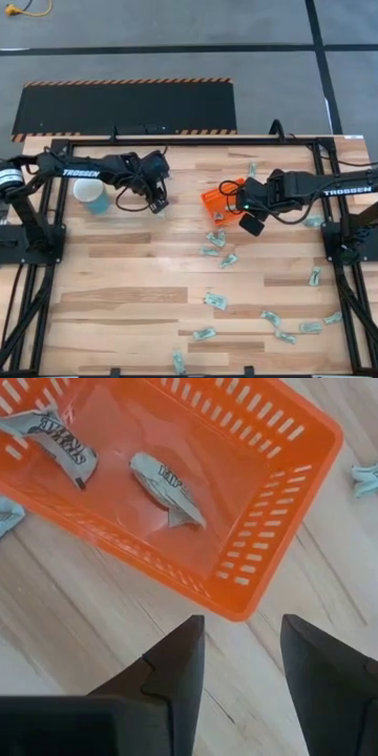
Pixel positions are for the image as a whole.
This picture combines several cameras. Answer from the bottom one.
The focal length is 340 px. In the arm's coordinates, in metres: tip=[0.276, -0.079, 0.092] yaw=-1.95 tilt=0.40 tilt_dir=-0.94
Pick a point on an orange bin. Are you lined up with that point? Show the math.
Orange bin: at (235, 592)
Going straight down, the gripper lands at: (210, 606)
Offset right in the picture ≈ 0.017 m
Offset up in the picture ≈ 0.004 m
Picture right, in the arm's axes = (cos(yaw), sin(yaw)) = (cos(-1.95), sin(-1.95)) = (-0.370, -0.929)
Picture up, in the arm's axes = (-sin(yaw), cos(yaw)) = (0.929, -0.370)
Move = offset right × picture right + offset up × picture up = 0.017 × (-0.370, -0.929) + 0.004 × (0.929, -0.370) = (-0.003, -0.017) m
Goal = tip + move = (0.276, -0.079) + (-0.003, -0.017) = (0.273, -0.096) m
Distance to move = √((-0.003)² + (-0.017)²) = 0.017 m
Lined up (within 0.02 m)? 0.017 < 0.02, so yes
